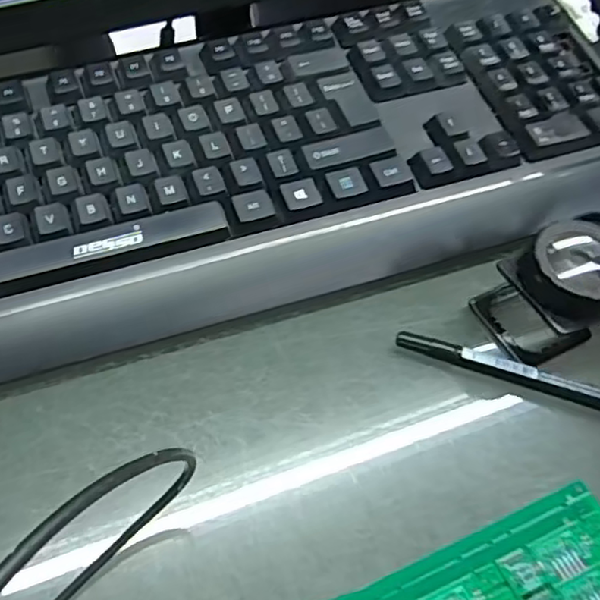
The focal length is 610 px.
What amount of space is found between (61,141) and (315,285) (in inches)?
5.64

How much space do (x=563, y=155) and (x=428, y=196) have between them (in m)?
0.079

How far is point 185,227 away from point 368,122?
11.6cm

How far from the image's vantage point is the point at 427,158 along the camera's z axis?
31.8cm

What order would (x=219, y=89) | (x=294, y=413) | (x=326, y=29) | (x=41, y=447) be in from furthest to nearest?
(x=326, y=29)
(x=219, y=89)
(x=294, y=413)
(x=41, y=447)

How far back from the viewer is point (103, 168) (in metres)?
0.277

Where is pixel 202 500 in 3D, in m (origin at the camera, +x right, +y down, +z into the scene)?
(-0.040, 0.080, 0.243)

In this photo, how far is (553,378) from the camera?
288 millimetres

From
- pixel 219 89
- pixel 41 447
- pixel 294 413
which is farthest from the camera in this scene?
pixel 219 89

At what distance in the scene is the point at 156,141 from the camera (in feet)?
0.952

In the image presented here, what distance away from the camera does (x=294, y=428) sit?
0.267m

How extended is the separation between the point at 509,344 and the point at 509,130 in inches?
4.61

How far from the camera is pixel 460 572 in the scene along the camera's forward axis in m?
0.215

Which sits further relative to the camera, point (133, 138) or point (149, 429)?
point (133, 138)

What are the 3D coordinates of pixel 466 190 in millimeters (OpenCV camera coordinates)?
(80, -56, 322)

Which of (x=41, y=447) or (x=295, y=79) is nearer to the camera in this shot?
(x=41, y=447)

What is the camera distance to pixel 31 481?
0.233 meters

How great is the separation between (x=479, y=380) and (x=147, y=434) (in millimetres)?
149

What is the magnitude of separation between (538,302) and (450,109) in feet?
0.396

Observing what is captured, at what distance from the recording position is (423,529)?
0.832 ft

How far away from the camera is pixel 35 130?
279 mm

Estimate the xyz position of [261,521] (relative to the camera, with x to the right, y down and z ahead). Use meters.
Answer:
(-0.017, 0.087, 0.242)

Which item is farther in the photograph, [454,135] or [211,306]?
[454,135]
